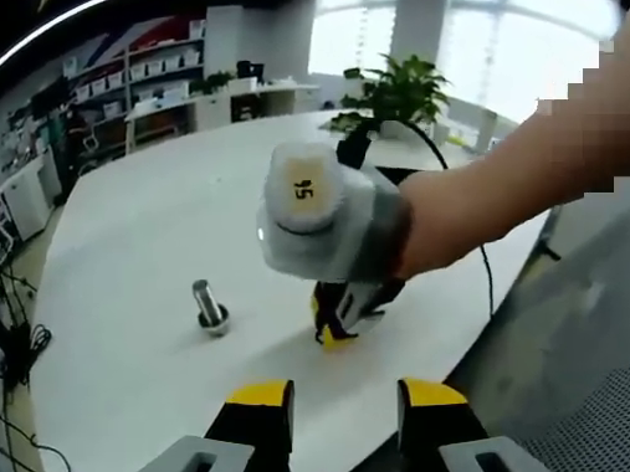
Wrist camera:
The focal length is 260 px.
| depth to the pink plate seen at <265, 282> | no pink plate visible |
